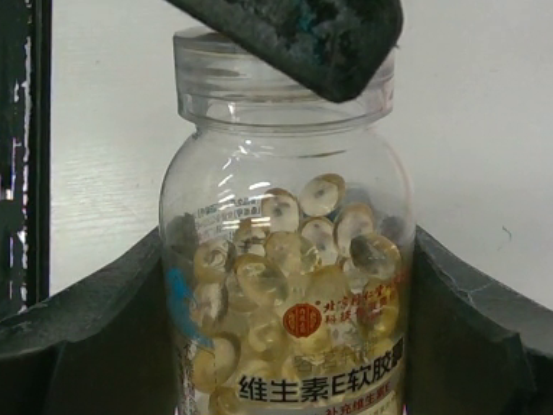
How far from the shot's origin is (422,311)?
4.28 inches

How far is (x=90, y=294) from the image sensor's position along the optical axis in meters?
0.09

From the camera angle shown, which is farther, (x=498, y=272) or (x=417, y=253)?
(x=498, y=272)

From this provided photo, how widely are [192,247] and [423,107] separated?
0.33 metres

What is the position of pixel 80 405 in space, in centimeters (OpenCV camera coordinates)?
(-2.4, 2.4, 7.2)

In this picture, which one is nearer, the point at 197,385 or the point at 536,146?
the point at 197,385

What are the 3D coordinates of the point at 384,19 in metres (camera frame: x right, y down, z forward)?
(0.013, -0.023, 0.066)

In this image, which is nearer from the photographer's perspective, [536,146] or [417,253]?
[417,253]

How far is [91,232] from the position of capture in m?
0.38

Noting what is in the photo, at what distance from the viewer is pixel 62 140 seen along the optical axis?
1.286ft

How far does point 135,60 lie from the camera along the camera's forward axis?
40.6 cm

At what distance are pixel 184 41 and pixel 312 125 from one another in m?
0.03

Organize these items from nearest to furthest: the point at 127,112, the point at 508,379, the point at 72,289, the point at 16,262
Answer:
the point at 508,379 → the point at 72,289 → the point at 16,262 → the point at 127,112

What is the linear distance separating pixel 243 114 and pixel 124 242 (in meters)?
0.30

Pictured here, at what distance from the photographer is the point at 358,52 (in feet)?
0.22

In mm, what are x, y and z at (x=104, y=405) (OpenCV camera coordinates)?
(-24, 27, 81)

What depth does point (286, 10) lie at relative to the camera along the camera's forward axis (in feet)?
0.20

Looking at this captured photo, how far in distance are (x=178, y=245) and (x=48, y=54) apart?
358 millimetres

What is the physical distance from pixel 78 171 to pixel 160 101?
74 millimetres

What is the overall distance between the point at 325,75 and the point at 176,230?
46mm

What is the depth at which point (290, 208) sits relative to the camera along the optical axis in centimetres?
9.1

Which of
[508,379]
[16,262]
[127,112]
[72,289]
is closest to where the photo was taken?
[508,379]

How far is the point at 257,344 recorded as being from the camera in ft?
0.32
